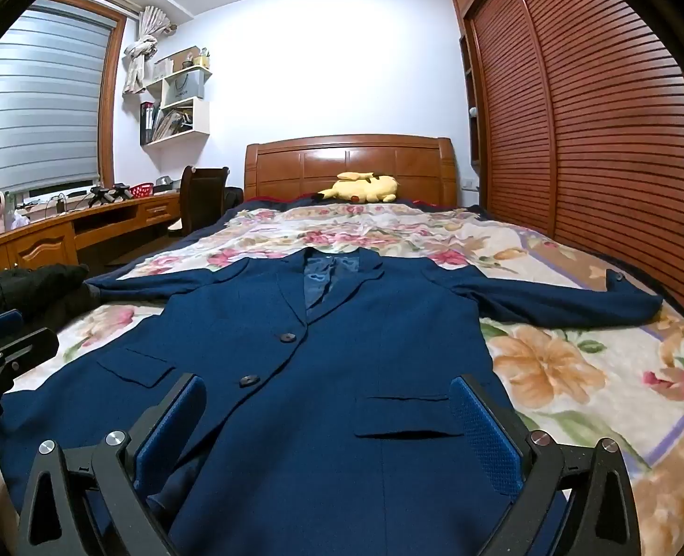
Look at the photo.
Which object, the spot at (220, 150) or the spot at (327, 483), has more distance to the camera?
the spot at (220, 150)

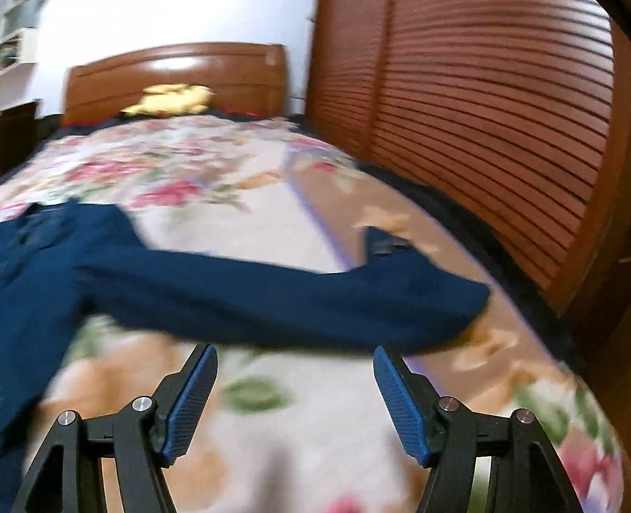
Which object, the spot at (421, 217) or the spot at (198, 308), has more distance to the camera?
the spot at (421, 217)

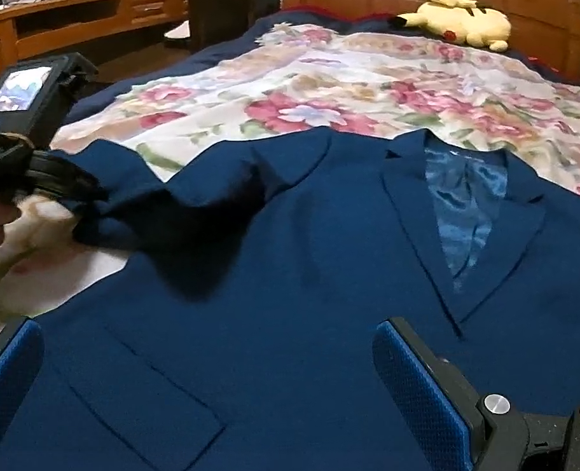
Which object, the spot at (79, 47) or the spot at (39, 122), has more distance to the camera?
the spot at (79, 47)

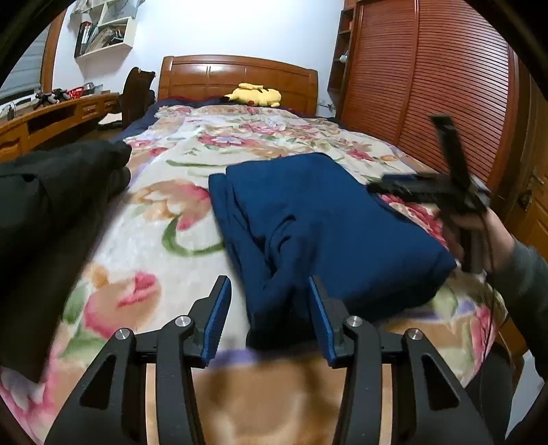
Which object, the spot at (384, 324) or the spot at (287, 323), has more distance to the camera?
the spot at (384, 324)

